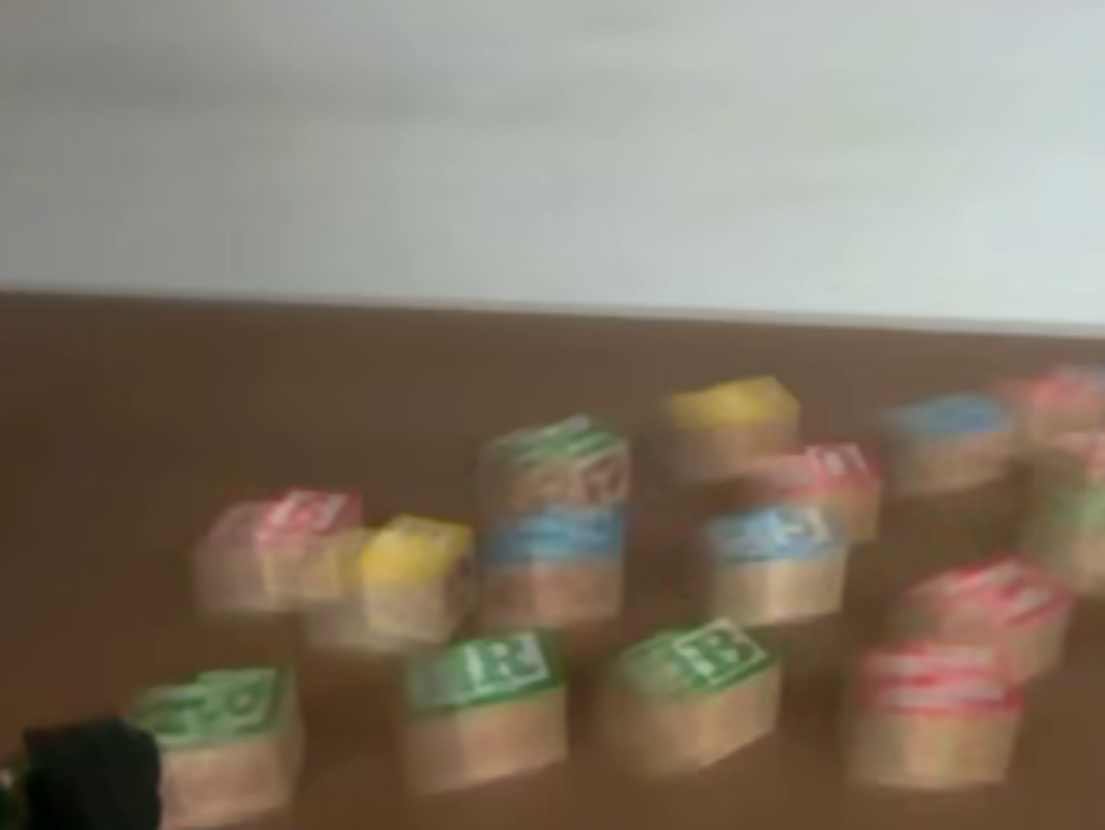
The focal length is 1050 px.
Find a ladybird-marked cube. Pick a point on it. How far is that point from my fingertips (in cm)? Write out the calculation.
Where the fingertips would meet: pixel (663, 769), depth ≈ 9.5 cm
Ladybird-marked cube: pixel (489, 683), depth ≈ 32.1 cm
Ahead = object depth - fingertip depth = 32.1 - 9.5 = 22.6 cm
Right of the fingertips ≈ -5.5 cm
Down from the fingertips ≈ 5.3 cm
Straight-line distance = √(ahead² + right² + down²) = √(22.6² + (-5.5)² + 5.3²) = 23.9 cm
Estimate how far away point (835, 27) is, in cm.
55.9
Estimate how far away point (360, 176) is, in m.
0.609
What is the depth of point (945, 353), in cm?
58.8
